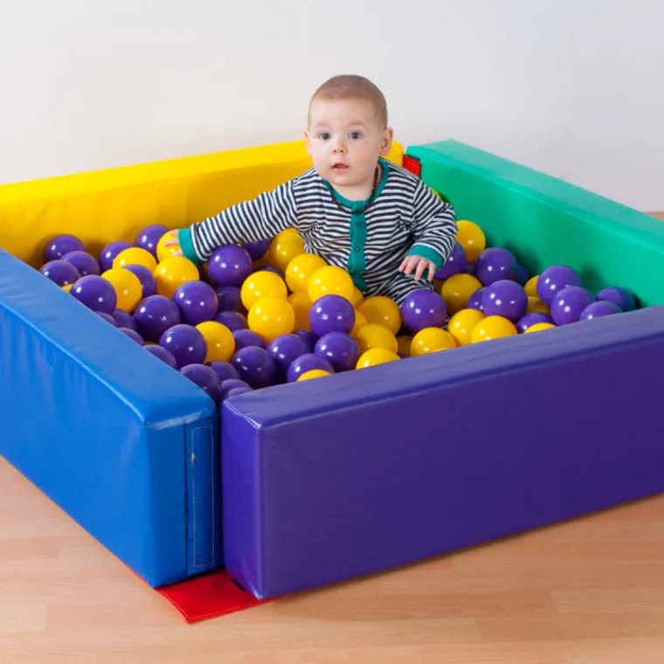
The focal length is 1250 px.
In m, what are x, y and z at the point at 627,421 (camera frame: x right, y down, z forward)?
(0.47, 0.14, 1.96)

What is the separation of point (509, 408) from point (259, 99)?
1.73 metres

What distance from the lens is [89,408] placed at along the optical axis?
5.89 feet

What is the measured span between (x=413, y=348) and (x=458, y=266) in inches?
15.3

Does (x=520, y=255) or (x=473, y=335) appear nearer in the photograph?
(x=473, y=335)

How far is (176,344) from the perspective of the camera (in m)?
2.11

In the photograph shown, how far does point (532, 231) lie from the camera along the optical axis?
103 inches

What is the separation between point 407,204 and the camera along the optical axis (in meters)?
2.46

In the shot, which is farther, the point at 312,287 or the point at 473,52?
the point at 473,52

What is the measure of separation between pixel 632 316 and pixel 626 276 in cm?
44

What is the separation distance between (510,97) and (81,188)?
1.42 m

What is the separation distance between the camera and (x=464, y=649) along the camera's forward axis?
169 cm

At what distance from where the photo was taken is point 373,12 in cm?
328

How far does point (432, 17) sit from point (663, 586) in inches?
76.5

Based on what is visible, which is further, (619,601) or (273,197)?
(273,197)

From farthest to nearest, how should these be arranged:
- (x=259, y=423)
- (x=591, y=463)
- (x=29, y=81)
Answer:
1. (x=29, y=81)
2. (x=591, y=463)
3. (x=259, y=423)

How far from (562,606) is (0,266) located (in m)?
1.10

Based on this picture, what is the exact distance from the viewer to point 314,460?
1699 mm

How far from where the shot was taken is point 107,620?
1.73 m

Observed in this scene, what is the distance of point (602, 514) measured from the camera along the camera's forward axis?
2020mm

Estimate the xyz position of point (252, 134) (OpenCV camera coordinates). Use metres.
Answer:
(-0.22, -0.53, 3.37)

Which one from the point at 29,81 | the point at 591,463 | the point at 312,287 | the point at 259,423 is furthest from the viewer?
the point at 29,81

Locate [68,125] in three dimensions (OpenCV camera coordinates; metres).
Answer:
(-0.69, -0.54, 3.26)
